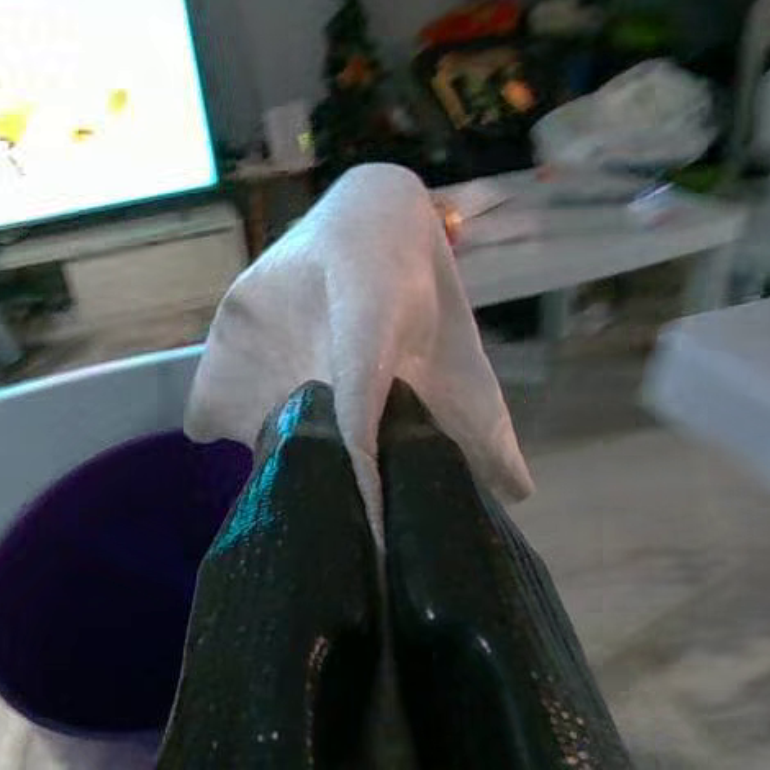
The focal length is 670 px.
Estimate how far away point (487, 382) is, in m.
0.119
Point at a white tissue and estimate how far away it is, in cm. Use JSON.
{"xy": [351, 303], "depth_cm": 8.7}
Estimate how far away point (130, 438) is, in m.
0.609
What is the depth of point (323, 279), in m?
0.097
